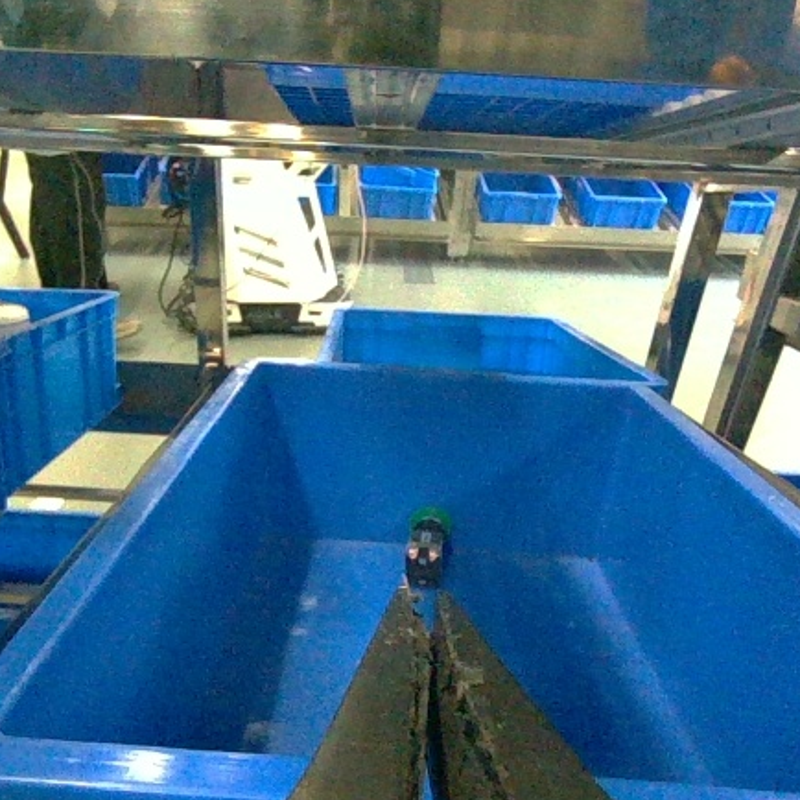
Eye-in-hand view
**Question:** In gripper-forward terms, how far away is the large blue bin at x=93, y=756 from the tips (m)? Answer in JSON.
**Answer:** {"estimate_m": 0.060}

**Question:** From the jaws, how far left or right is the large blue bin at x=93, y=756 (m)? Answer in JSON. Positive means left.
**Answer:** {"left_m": 0.084}

